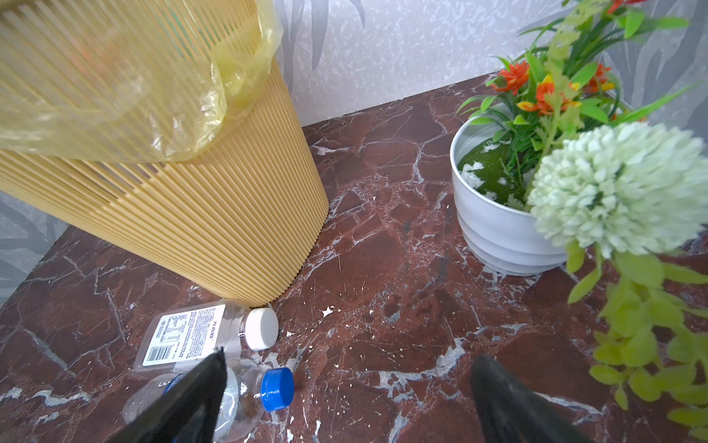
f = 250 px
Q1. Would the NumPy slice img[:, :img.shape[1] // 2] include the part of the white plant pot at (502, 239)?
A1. No

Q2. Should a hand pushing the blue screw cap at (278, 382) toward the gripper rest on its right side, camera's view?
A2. No

